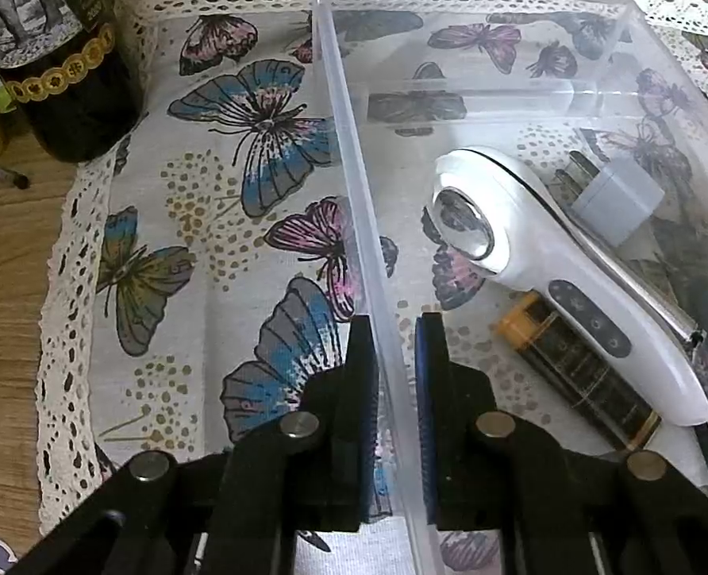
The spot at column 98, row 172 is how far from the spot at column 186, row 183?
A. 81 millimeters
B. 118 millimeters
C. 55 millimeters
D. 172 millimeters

C.

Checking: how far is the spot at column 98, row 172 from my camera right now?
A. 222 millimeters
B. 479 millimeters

A.

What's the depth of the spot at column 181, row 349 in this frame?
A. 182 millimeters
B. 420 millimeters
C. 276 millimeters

A.

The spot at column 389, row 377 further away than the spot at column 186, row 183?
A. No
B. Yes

A.

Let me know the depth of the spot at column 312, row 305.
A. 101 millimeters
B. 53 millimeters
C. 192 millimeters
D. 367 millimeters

C.

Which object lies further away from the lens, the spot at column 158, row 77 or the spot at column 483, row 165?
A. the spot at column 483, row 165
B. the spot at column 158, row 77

B.

